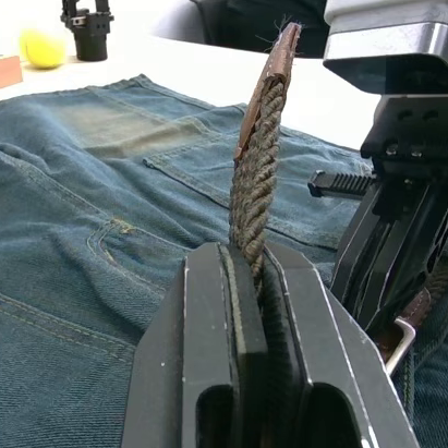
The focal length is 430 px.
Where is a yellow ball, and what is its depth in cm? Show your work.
Position in the image: (43, 46)
Edges: (20, 49), (64, 49)
Span in the image = 64 - 20 = 44 px
Physical span ~ 6.3 cm
Depth = focal length * physical span / span in the image = 430 * 6.3 / 44 = 61.6 cm
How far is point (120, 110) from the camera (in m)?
0.479
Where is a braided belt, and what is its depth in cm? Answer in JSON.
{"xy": [256, 178], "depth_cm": 9.0}
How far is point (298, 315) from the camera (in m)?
0.065
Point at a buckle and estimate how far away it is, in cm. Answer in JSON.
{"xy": [396, 343], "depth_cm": 17.6}
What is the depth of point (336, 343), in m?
0.062
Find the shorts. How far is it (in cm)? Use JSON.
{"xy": [26, 278], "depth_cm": 22.4}
